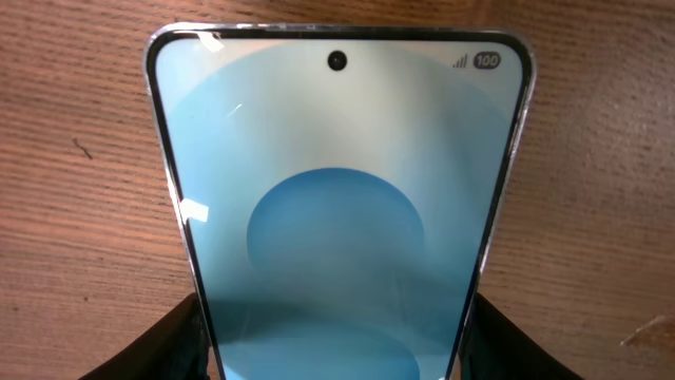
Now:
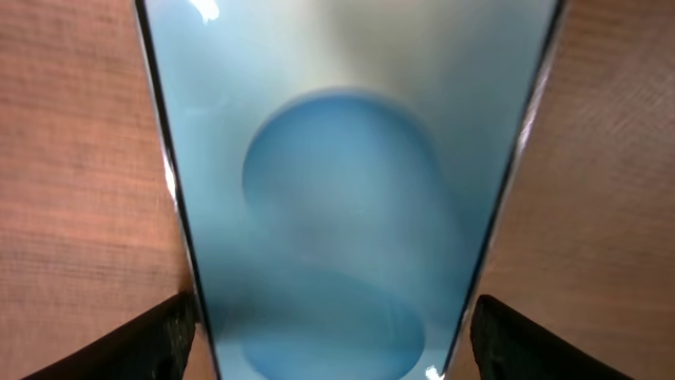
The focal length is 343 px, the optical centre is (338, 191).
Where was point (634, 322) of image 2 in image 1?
[600, 324]
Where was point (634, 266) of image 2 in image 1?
[593, 277]
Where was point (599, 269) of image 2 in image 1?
[564, 280]
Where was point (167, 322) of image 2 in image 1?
on the gripper
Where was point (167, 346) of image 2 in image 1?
on the gripper
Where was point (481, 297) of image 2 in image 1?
on the gripper
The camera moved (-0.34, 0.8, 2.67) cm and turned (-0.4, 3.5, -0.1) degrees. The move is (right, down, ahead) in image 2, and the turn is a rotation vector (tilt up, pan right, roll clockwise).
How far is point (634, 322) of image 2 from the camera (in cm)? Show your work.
Same point in image 1: (600, 324)
Lens distortion: small
Without the rotation = (600, 324) rotated by (0.4, -3.5, 0.1) degrees = (567, 316)
Parallax in x = 567 - 634 = -67 px
Pixels from centre = 567 - 338 = 229 px
Depth = (focal length · move right - pixels from centre · move ahead) / parallax = (343 · (-0.34) - 229 · 2.67) / (-67) = (-116.62 - 611.43) / (-67) = -728.05 / (-67) = 10.9 cm
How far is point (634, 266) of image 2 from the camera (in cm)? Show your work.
Same point in image 1: (593, 277)
Lens distortion: small
Without the rotation = (593, 277) rotated by (0.4, -3.5, 0.1) degrees = (561, 271)
Parallax in x = 561 - 634 = -73 px
Pixels from centre = 561 - 338 = 223 px
Depth = (focal length · move right - pixels from centre · move ahead) / parallax = (343 · (-0.34) - 223 · 2.67) / (-73) = (-116.62 - 595.41) / (-73) = -712.03 / (-73) = 9.8 cm
